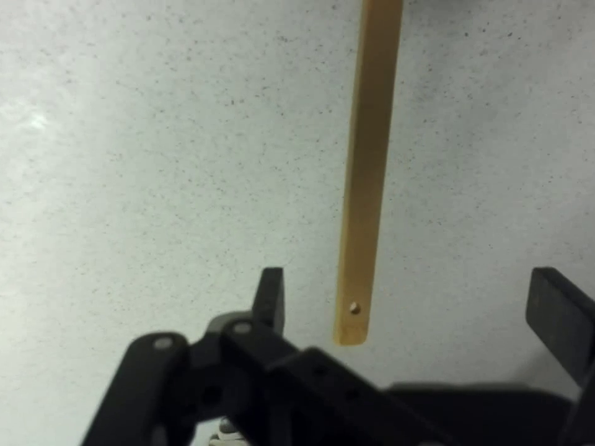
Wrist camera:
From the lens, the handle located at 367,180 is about 16 cm away.
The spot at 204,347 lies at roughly 12 cm from the camera.
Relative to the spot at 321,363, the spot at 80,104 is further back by 19 cm.
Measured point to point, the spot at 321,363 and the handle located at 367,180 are 9 cm apart.
